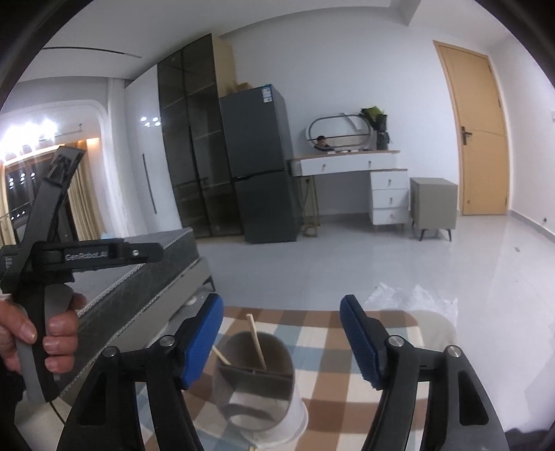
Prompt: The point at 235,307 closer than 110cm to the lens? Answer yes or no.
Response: yes

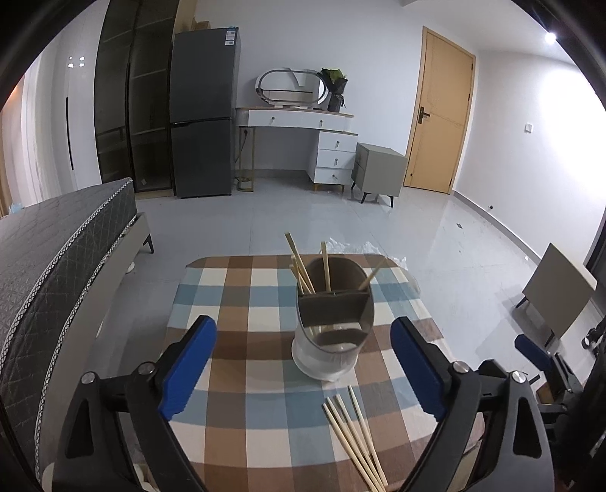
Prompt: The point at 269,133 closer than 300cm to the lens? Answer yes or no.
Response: yes

